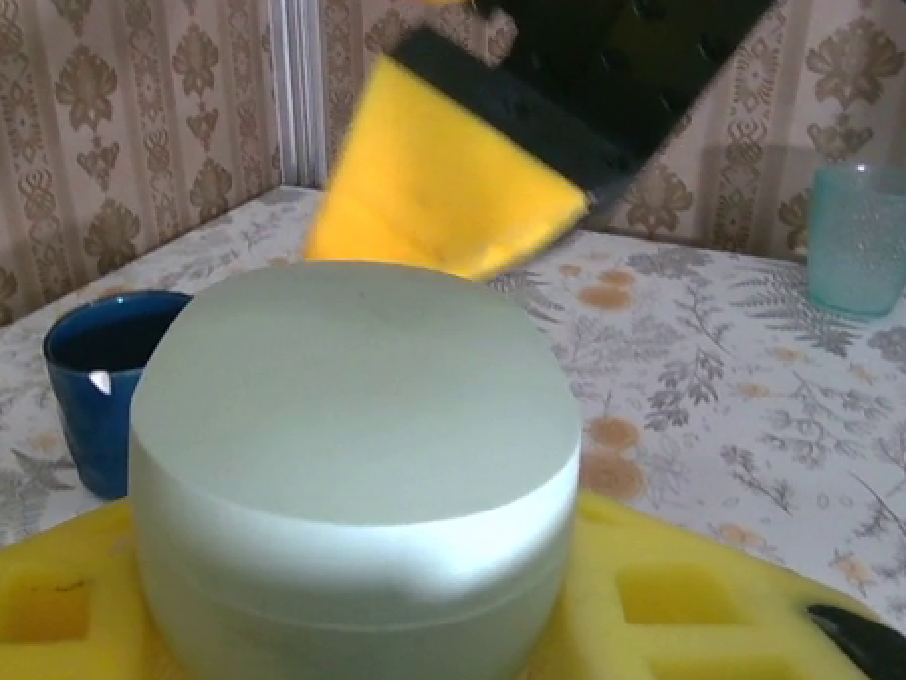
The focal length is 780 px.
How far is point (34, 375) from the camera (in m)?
0.530
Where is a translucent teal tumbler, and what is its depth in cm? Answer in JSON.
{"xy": [873, 213], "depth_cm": 52.0}
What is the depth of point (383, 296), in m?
0.076
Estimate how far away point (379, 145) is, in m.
0.164
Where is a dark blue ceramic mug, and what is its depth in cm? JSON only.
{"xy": [96, 349], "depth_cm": 43.2}
